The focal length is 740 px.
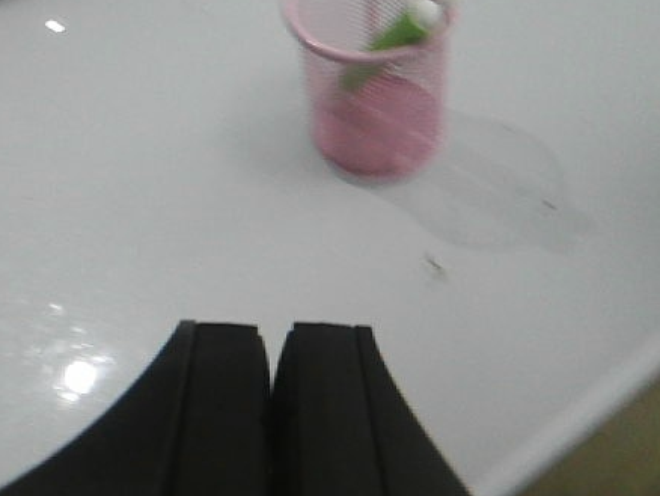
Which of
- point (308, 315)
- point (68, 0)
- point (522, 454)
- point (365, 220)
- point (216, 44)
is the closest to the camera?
point (522, 454)

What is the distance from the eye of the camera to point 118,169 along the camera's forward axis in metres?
0.458

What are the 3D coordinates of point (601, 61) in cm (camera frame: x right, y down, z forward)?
(16.9, -11.7, 47.2)

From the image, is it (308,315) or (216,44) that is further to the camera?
(216,44)

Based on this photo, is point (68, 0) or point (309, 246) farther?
point (68, 0)

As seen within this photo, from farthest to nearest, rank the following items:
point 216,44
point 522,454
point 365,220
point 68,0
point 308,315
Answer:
point 68,0 > point 216,44 > point 365,220 > point 308,315 > point 522,454

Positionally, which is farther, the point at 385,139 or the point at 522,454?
the point at 385,139

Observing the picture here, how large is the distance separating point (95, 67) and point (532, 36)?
0.979ft

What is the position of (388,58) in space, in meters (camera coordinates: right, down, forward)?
(0.028, -0.091, 0.352)

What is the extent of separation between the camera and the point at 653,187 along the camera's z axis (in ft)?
1.377

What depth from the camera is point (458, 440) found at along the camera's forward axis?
1.162 ft

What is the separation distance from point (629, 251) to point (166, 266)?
0.816ft

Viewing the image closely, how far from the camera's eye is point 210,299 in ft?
1.325

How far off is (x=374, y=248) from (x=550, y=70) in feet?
0.556

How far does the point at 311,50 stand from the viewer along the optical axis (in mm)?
361

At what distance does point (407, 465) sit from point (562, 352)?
0.308 meters

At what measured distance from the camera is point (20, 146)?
1.560 ft

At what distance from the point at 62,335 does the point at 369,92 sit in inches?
8.28

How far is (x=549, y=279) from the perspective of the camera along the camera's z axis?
1.293 ft

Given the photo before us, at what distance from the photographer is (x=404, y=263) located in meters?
0.406

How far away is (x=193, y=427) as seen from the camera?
0.290 feet

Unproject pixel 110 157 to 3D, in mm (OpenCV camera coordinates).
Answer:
(-141, -58, 464)

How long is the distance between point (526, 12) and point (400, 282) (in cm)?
22.4
